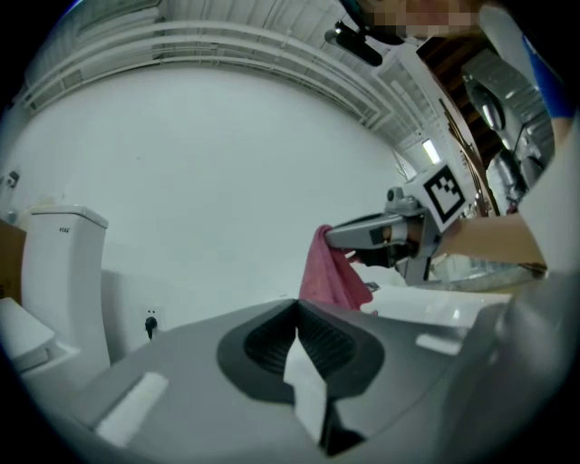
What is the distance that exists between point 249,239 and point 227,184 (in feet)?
0.84

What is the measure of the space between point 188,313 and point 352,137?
194.6 centimetres

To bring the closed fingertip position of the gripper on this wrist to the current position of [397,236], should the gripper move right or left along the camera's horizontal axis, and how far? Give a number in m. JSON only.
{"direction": "right", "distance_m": 0.119}

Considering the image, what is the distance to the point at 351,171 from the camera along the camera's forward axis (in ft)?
3.31

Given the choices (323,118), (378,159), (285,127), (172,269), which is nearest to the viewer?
(172,269)

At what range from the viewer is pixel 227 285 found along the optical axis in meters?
0.42

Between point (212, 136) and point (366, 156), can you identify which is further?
point (366, 156)

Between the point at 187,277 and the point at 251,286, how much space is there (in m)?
0.22

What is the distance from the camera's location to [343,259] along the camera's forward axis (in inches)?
7.63

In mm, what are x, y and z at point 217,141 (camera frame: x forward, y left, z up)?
(566, 383, 458)

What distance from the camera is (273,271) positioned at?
512 millimetres

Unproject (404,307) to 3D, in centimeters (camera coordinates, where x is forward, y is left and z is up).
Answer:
(20.7, -22.4, -15.2)

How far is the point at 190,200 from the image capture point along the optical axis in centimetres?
44.0

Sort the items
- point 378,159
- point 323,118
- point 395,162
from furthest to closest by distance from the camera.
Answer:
point 395,162, point 378,159, point 323,118

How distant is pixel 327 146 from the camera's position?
98.1 cm

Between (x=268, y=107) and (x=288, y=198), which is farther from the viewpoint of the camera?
(x=268, y=107)

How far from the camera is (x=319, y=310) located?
3.38 inches

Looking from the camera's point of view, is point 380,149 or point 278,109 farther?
point 380,149

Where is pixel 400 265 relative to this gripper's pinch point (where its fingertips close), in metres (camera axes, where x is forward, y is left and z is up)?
(0.045, -0.138, 0.007)

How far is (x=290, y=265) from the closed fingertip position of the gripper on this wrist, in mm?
451

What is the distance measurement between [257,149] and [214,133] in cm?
25.5

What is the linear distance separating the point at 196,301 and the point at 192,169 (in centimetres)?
52.0

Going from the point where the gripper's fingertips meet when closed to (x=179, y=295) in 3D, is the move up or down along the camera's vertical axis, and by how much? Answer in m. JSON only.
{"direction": "down", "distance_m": 0.149}

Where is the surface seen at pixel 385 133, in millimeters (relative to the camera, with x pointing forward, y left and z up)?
(2065, -1855, 1971)

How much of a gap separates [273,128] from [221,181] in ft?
1.85

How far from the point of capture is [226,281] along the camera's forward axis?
421mm

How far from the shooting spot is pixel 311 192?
727mm
